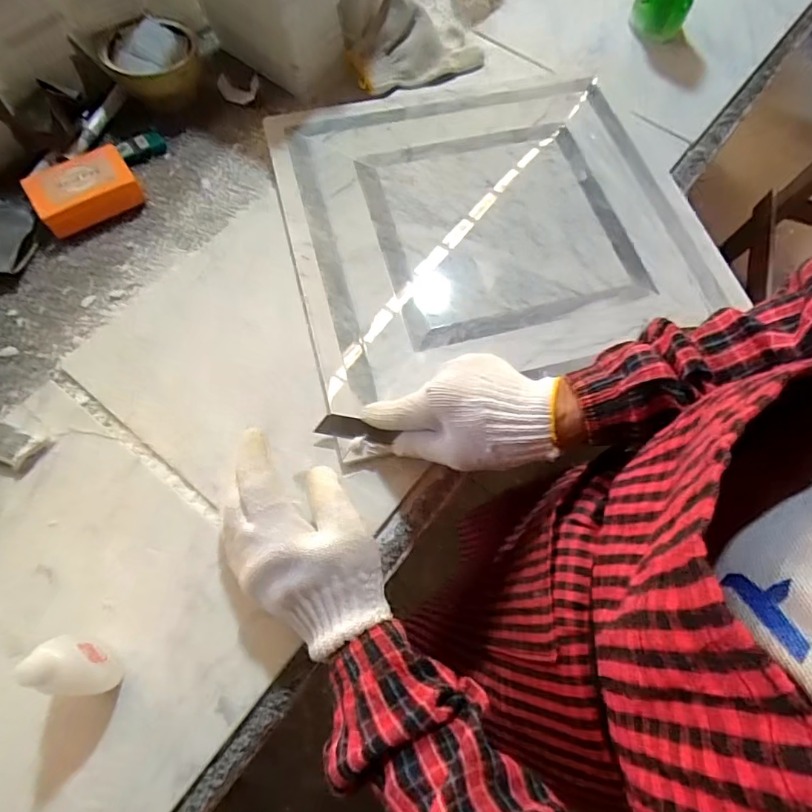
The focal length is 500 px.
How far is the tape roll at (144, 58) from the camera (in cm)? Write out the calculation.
Endpoints: (101, 63), (201, 63)
Physical span ≈ 11.5 cm
Apparent span = 201 − 101 = 100 px
Distance from the camera = focal length × physical span / apparent span = 500 × 11.5 / 100 = 57.5 cm
